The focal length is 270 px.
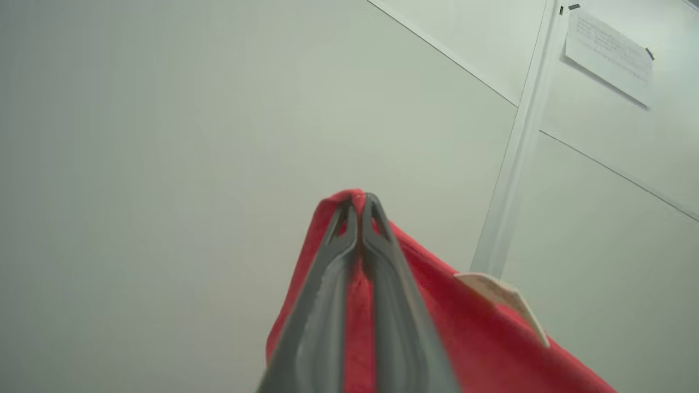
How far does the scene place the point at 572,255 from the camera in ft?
1.88

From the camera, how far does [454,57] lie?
1.737ft

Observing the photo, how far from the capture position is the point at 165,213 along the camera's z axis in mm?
367

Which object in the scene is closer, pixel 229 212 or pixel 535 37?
pixel 229 212

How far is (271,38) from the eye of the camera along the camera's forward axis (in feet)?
1.40

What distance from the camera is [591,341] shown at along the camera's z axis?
1.885 ft

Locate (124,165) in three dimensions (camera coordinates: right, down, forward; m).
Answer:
(-0.308, -0.032, 0.359)

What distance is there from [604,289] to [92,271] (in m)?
0.96

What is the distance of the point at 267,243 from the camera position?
0.40 m

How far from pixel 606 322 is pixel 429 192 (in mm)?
550

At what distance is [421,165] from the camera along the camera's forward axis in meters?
0.49

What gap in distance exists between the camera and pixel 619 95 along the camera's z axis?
632 mm

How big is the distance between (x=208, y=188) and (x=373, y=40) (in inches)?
14.93

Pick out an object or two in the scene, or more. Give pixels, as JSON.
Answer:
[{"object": "garment", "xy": [480, 339]}]

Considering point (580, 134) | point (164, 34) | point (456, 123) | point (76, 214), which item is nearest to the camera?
point (76, 214)

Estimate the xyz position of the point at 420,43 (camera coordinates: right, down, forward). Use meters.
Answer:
(0.139, -0.283, 0.515)

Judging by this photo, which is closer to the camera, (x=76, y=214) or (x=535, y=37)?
(x=76, y=214)

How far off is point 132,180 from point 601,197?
3.007 ft
